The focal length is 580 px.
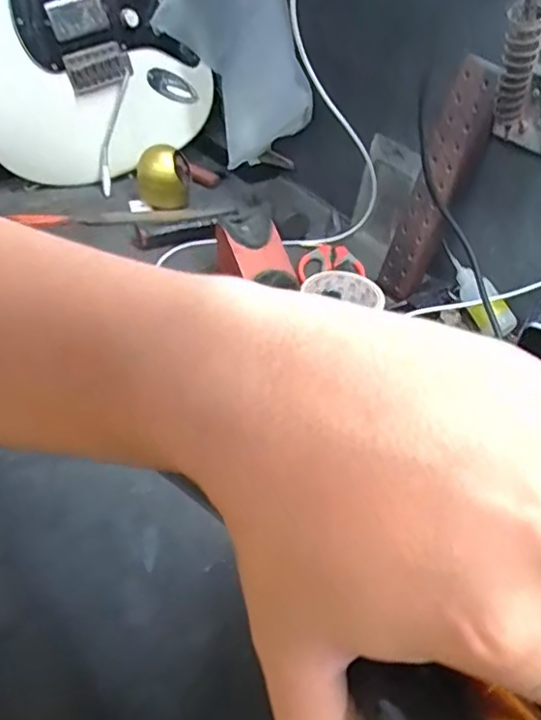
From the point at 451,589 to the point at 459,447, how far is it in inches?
1.40

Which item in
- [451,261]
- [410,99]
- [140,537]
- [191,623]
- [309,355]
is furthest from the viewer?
[410,99]

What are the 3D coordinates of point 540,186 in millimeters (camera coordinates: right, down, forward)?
(273, -173, 580)

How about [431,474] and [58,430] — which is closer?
[431,474]

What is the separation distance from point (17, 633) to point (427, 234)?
541mm

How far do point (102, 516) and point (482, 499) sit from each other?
0.378 m

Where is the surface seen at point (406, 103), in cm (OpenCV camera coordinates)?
(19.0, -34.9, 82.1)

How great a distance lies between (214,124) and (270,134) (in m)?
0.137

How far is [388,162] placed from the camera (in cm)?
72.2

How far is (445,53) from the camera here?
2.569 feet

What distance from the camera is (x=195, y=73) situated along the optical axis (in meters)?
0.877

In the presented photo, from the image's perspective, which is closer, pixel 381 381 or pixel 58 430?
pixel 381 381

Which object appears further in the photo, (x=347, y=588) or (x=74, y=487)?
(x=74, y=487)

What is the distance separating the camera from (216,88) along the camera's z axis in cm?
91.5

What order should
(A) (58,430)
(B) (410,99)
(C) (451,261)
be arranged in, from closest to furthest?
(A) (58,430) → (C) (451,261) → (B) (410,99)

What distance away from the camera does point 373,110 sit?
2.667 ft

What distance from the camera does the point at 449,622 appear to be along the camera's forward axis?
5.32 inches

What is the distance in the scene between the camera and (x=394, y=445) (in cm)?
14.5

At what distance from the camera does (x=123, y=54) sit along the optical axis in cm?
81.1

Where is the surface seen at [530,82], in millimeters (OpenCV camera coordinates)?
(238, -250, 533)

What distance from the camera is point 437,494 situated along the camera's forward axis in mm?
140

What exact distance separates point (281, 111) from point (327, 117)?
0.068 m

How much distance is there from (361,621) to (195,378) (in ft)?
0.263
